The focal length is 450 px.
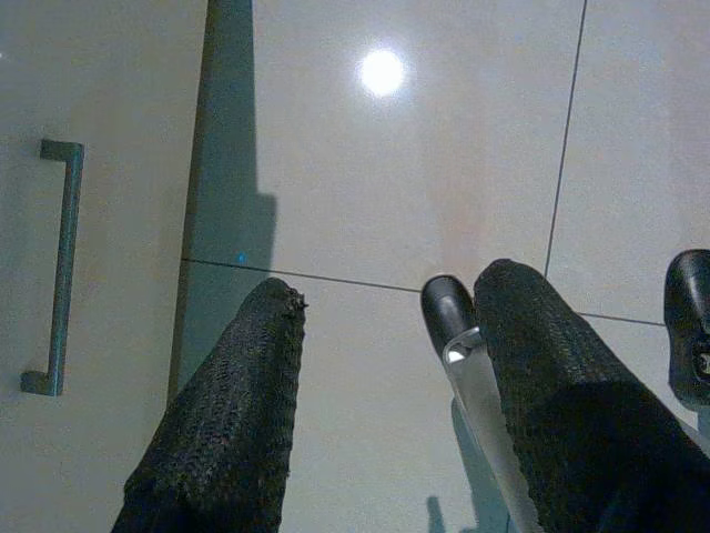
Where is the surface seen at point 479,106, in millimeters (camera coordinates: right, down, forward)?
(162, -214, 607)

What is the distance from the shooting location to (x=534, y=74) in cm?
59.9

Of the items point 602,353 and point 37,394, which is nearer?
point 602,353

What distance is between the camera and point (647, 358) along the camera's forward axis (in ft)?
1.99

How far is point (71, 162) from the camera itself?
11.62 inches

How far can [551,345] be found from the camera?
0.230ft

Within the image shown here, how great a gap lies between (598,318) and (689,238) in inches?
5.92

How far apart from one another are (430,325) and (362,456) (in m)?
0.21

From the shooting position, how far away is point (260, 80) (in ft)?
2.06

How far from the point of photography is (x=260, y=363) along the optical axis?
0.232 ft

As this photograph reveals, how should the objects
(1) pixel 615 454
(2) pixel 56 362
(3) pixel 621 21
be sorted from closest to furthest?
(1) pixel 615 454, (2) pixel 56 362, (3) pixel 621 21

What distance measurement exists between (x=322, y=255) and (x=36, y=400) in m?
0.38

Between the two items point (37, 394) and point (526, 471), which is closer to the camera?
point (526, 471)

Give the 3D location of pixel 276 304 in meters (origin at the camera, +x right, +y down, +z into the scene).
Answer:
(-0.016, 0.007, 0.086)

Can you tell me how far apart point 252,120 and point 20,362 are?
1.426 ft

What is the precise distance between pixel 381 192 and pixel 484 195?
0.14m

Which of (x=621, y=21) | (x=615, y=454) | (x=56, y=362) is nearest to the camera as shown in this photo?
(x=615, y=454)

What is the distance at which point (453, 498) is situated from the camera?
0.62 m

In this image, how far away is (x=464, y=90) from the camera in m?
0.61

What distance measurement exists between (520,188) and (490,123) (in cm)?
9.5

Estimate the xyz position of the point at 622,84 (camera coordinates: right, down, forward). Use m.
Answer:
(0.347, -0.238, 0.592)

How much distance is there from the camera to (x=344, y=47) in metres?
0.62

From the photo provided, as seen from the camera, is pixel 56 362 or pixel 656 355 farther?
pixel 656 355
